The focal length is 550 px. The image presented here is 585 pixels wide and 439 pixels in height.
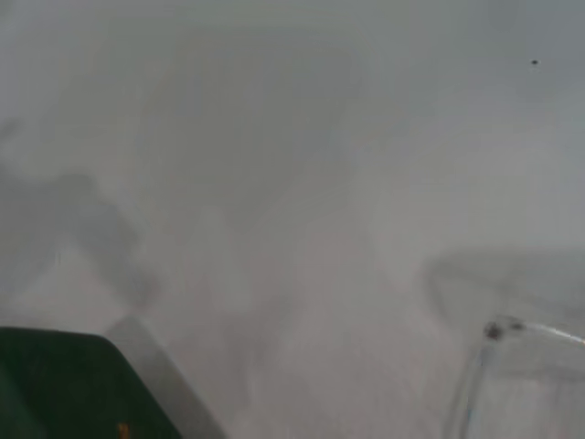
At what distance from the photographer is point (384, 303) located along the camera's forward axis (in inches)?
9.34

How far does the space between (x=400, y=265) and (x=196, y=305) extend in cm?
9.2

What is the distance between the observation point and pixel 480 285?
237mm

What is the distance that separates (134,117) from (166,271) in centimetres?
9.4

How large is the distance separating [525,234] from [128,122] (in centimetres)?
20.6

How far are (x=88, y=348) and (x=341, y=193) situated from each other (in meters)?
0.129

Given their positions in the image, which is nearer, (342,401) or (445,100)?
(342,401)

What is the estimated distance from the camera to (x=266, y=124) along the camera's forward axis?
28.7 cm

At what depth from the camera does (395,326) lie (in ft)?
0.762

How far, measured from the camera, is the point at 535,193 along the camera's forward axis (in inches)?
10.04

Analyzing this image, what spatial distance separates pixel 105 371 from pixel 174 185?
103 mm

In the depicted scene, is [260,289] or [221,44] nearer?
[260,289]

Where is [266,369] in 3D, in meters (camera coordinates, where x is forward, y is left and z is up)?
(0.229, 0.013, -0.061)

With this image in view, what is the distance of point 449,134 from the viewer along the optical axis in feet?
0.898

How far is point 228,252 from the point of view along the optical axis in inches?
10.05

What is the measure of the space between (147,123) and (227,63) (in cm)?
5.6

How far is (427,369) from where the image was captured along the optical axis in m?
0.223

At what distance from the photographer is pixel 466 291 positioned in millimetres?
237

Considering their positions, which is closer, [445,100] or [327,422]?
[327,422]

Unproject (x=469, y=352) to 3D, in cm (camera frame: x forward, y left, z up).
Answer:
(22.5, -6.9, -5.3)

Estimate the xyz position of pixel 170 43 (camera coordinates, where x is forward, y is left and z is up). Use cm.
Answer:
(32.1, 7.4, 10.3)
